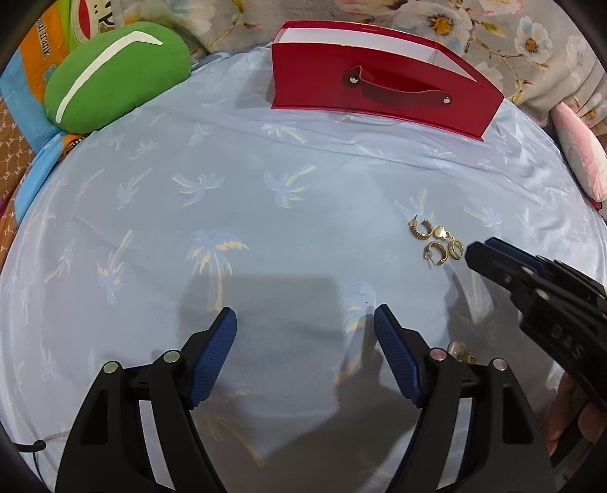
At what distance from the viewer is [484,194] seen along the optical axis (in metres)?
0.188

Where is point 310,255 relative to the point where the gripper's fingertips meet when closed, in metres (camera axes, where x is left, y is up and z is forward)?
(-0.005, 0.029, 0.014)

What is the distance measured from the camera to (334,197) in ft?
0.566

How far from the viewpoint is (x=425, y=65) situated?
7.29 inches

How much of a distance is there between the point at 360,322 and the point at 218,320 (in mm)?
75

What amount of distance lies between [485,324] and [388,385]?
84 mm

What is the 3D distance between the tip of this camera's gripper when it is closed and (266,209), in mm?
75

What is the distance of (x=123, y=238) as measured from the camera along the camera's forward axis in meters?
0.147

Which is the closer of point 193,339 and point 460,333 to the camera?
point 193,339

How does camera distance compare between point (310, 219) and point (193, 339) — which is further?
point (310, 219)

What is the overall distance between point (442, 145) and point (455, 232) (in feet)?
0.475

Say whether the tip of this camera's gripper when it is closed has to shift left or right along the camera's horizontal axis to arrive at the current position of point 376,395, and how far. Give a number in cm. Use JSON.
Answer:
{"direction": "right", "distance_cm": 3.8}

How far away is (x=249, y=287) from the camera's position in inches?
5.21

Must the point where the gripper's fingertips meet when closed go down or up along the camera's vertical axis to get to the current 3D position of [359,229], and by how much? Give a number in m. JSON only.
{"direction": "up", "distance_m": 0.046}

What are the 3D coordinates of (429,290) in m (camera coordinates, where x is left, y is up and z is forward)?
(-0.081, -0.028, 0.133)

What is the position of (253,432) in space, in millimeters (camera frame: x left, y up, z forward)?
(25, -94, 88)

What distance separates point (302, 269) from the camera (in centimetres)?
13.9

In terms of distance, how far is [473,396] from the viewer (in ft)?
0.185

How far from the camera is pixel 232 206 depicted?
0.544 feet

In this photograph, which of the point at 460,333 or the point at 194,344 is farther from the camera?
the point at 460,333

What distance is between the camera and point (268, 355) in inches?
4.40

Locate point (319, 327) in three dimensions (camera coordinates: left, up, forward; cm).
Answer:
(-0.8, -4.4, 12.1)

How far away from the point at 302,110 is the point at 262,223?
185 mm

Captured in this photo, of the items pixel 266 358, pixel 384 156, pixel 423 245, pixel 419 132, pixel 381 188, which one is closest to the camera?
pixel 266 358

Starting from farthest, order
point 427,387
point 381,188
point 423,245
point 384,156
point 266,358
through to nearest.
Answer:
point 384,156 > point 381,188 > point 423,245 > point 266,358 > point 427,387

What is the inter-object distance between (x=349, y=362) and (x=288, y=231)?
90mm

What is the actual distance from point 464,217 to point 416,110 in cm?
17.5
